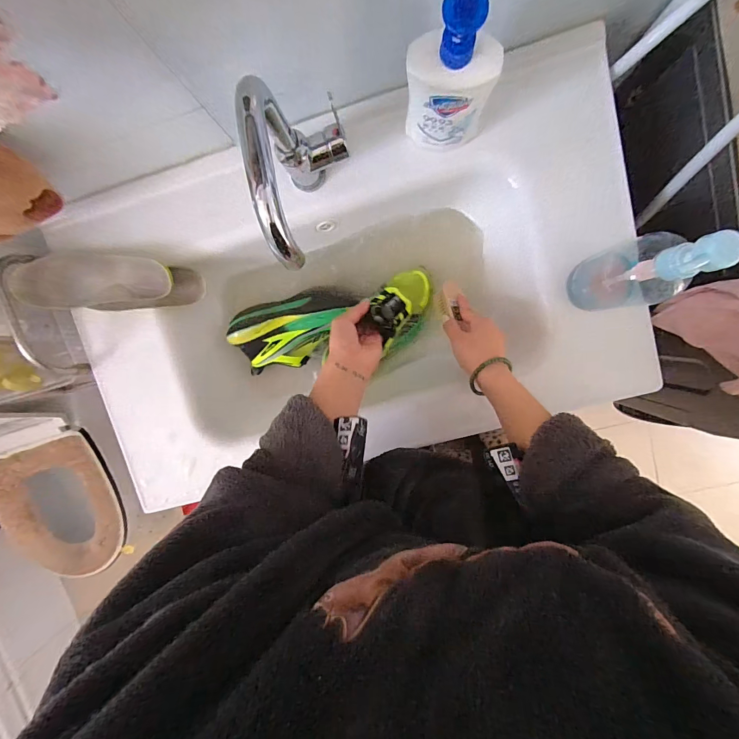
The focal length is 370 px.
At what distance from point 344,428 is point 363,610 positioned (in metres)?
0.190

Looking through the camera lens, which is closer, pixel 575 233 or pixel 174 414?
pixel 575 233

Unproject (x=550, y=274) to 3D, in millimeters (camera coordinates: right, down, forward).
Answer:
(248, -128, 504)

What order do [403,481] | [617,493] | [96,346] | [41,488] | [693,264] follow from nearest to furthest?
[693,264], [617,493], [403,481], [96,346], [41,488]

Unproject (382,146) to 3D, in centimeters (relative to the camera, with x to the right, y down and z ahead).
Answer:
(1.8, -29.7, 51.1)

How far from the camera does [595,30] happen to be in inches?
18.28

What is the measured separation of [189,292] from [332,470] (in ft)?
1.185

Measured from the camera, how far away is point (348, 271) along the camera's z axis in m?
0.612

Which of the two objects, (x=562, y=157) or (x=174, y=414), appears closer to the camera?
(x=562, y=157)

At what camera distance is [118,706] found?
0.548ft

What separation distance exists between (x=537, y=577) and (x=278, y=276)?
53.9 centimetres

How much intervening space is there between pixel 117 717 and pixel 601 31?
2.490 ft

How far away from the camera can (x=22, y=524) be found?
1.034m

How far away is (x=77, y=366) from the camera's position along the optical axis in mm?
551

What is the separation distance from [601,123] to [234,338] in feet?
1.870

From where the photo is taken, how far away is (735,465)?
118.8cm

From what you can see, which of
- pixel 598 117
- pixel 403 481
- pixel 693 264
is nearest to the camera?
pixel 693 264

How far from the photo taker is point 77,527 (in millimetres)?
1012

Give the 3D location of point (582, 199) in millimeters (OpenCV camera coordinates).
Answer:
(280, -222, 489)

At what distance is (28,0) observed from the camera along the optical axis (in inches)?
13.64

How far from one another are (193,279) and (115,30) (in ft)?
0.858

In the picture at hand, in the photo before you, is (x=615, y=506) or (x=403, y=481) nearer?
(x=615, y=506)

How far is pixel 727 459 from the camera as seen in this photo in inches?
46.77
